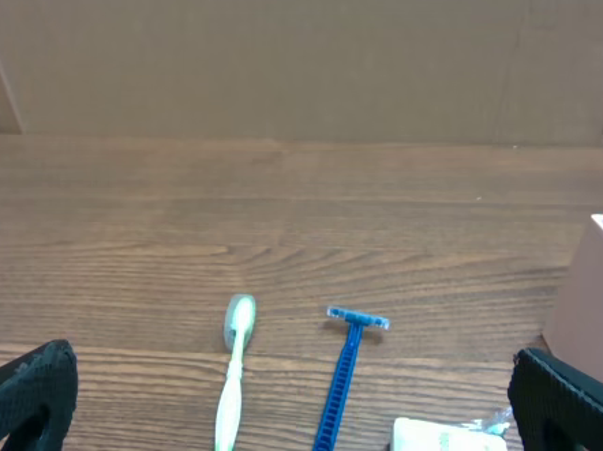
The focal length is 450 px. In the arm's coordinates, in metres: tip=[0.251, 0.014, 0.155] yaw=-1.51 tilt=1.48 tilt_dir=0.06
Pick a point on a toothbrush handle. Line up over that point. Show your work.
Toothbrush handle: at (231, 397)
Where the gripper would land: below the picture
Error right in the picture ≈ -0.036 m
Error up in the picture ≈ 0.098 m
Picture right, in the arm's axes = (cos(yaw), sin(yaw)) = (cos(-1.51), sin(-1.51)) = (0.061, -0.998)
Picture up, in the arm's axes = (-sin(yaw), cos(yaw)) = (0.998, 0.061)
Move = error right × picture right + error up × picture up = -0.036 × (0.061, -0.998) + 0.098 × (0.998, 0.061) = (0.096, 0.042) m
Goal = tip + move = (0.251, 0.014) + (0.096, 0.042) = (0.347, 0.056) m
Length of the move = √(0.096² + 0.042²) = 0.105 m
Already lined up (within 0.02 m)? 0.105 ≥ 0.02, so no
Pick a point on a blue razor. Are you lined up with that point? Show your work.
Blue razor: at (360, 320)
Where the gripper would land: below the picture
Error right in the picture ≈ 0.047 m
Error up in the picture ≈ 0.159 m
Picture right, in the arm's axes = (cos(yaw), sin(yaw)) = (cos(-1.51), sin(-1.51)) = (0.061, -0.998)
Picture up, in the arm's axes = (-sin(yaw), cos(yaw)) = (0.998, 0.061)
Move = error right × picture right + error up × picture up = 0.047 × (0.061, -0.998) + 0.159 × (0.998, 0.061) = (0.162, -0.037) m
Goal = tip + move = (0.251, 0.014) + (0.162, -0.037) = (0.413, -0.023) m
Length of the move = √(0.162² + (-0.037)²) = 0.166 m
Lined up (within 0.02 m)? 0.166 ≥ 0.02, so no
